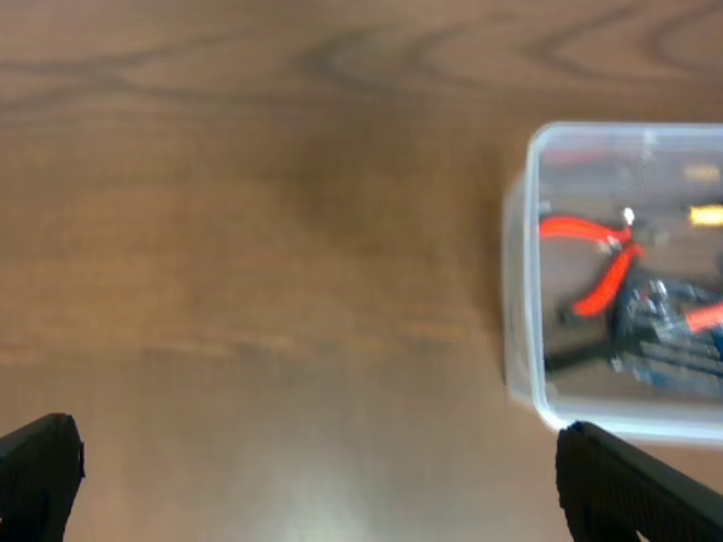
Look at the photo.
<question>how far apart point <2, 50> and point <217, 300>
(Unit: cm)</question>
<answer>~32.8 cm.</answer>
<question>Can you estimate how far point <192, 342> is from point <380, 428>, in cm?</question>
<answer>~16.3 cm.</answer>
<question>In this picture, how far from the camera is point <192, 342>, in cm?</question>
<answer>~38.3 cm.</answer>
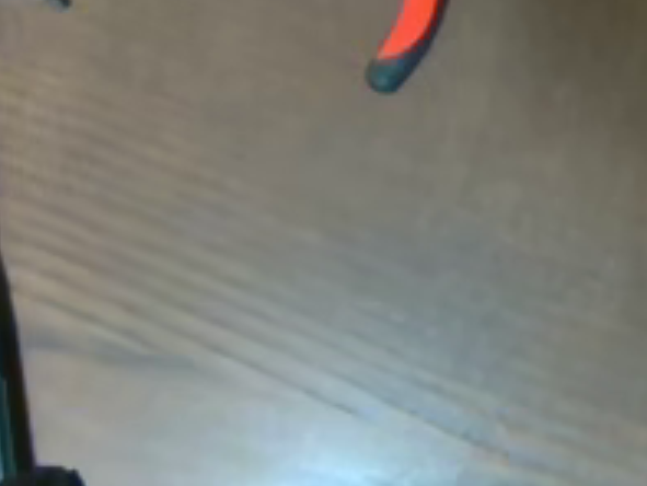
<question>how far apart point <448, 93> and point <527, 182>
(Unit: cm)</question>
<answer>~3.8 cm.</answer>
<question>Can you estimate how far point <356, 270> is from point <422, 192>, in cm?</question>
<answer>~3.2 cm.</answer>
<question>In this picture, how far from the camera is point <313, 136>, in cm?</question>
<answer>~35.1 cm.</answer>
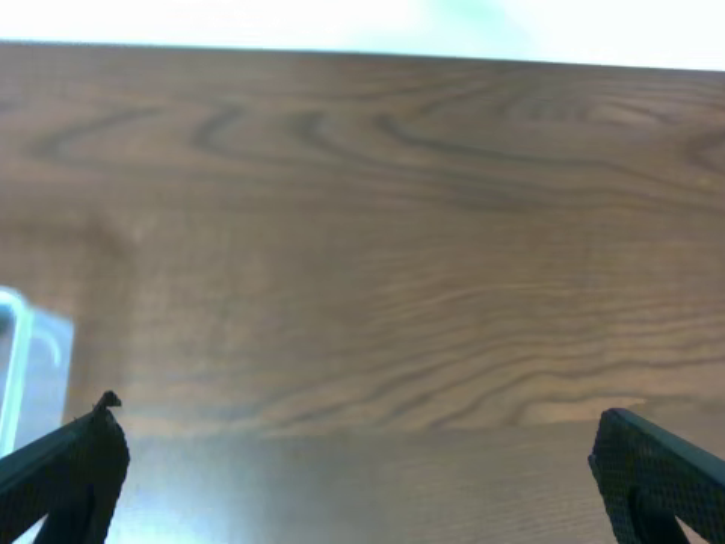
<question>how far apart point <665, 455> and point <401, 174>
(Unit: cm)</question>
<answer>~39.9 cm.</answer>
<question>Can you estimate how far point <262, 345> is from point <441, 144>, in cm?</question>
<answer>~24.9 cm.</answer>
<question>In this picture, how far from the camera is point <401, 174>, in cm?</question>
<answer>~45.6 cm.</answer>
